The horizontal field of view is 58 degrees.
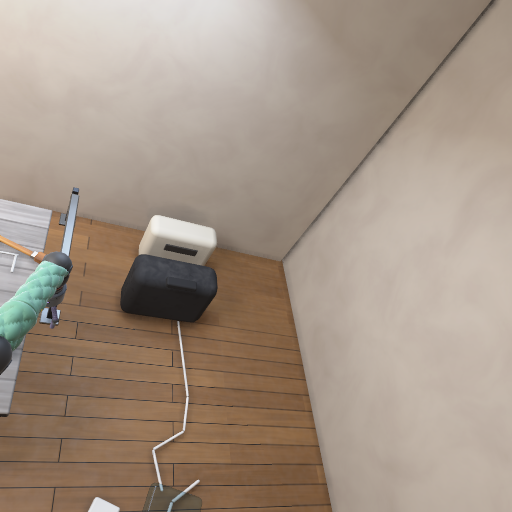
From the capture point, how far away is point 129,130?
2.673 m

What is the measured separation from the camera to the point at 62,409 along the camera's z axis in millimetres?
2345

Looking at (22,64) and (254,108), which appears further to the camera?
(254,108)

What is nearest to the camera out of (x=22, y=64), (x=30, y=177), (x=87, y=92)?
(x=22, y=64)

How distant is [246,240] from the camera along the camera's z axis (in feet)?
11.660

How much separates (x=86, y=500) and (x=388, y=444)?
1.501 metres

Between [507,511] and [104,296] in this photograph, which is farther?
[104,296]

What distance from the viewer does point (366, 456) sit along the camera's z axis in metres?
2.515

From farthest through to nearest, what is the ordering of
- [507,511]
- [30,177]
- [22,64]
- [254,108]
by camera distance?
[30,177] → [254,108] → [22,64] → [507,511]

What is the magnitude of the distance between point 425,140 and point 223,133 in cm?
116.2

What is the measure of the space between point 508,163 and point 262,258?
202.1 centimetres

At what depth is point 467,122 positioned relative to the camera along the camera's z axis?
2348mm

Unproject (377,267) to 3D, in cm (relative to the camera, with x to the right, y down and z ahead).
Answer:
(72.1, 6.8, 274.4)

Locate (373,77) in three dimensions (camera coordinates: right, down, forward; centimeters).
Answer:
(66.0, -100.3, 259.9)

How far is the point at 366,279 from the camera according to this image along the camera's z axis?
2812mm

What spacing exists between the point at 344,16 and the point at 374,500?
8.119 feet

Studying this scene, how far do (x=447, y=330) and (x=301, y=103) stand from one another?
147.3 cm

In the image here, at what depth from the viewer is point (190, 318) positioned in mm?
2940

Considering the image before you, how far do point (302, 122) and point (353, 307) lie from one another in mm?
1171

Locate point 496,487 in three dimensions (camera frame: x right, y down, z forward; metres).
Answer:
(0.957, 0.921, 1.840)

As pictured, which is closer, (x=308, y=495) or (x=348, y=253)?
(x=308, y=495)

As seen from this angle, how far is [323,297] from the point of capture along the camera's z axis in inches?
125.36

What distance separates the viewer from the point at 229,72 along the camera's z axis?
2.471 meters
